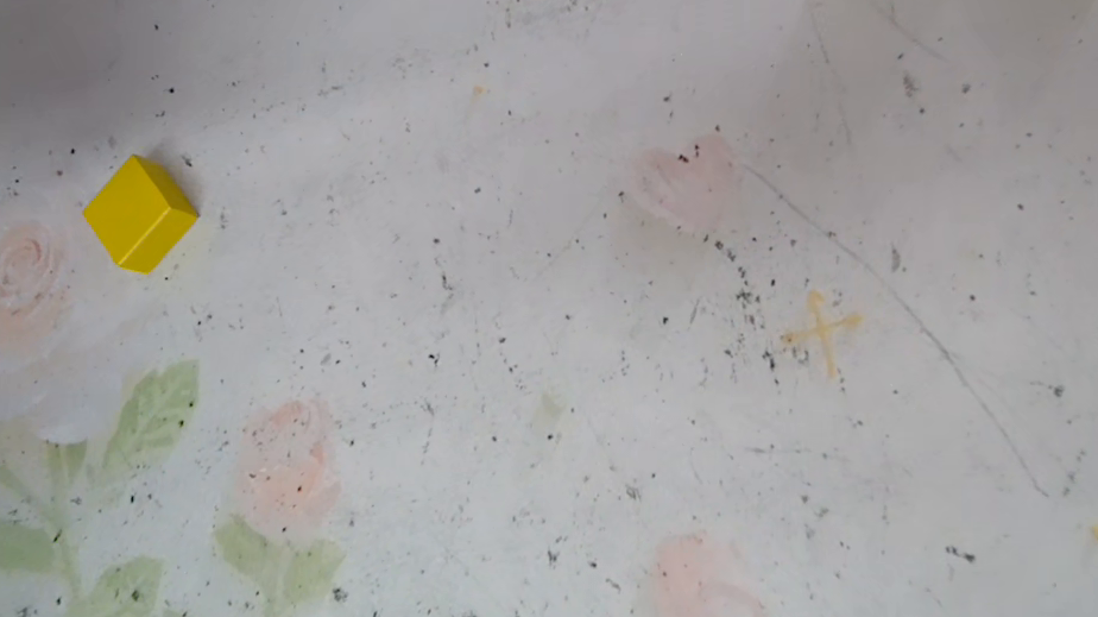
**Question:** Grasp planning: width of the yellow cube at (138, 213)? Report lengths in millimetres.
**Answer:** 34 mm

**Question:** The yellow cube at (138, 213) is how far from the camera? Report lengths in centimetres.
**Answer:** 30.7 cm

